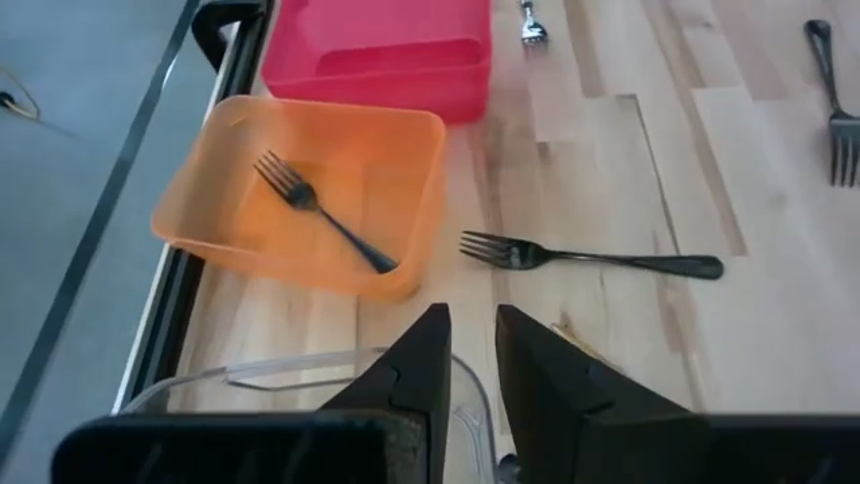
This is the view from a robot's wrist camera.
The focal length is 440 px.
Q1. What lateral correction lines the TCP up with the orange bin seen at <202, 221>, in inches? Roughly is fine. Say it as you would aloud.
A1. Left seven inches

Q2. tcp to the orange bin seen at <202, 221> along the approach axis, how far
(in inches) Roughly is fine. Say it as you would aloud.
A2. Nine inches

